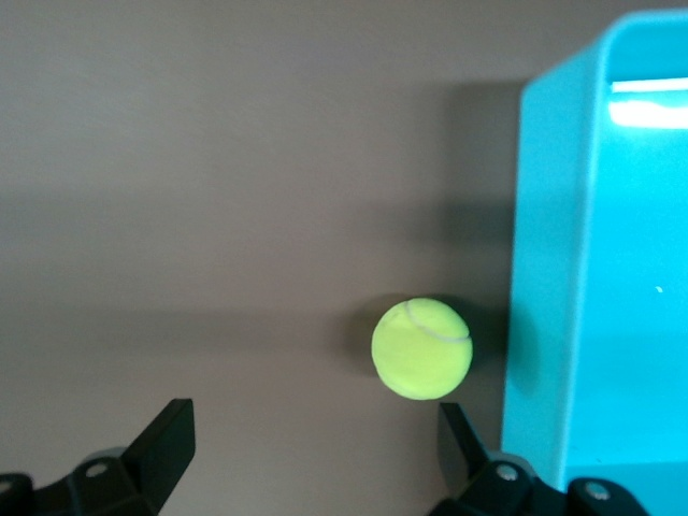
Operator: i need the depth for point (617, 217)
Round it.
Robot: 30 cm
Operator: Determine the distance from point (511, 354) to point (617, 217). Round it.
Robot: 13 cm
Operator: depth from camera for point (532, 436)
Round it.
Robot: 27 cm
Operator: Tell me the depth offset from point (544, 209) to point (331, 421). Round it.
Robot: 8 cm
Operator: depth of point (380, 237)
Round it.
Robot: 30 cm
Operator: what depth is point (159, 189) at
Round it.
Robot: 29 cm
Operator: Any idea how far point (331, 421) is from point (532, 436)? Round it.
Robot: 15 cm
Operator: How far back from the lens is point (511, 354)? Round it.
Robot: 31 cm
